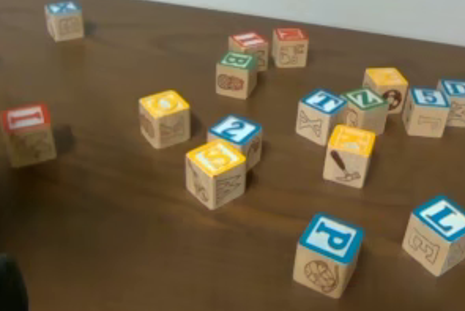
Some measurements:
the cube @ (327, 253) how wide 33 mm
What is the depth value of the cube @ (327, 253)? 279 mm
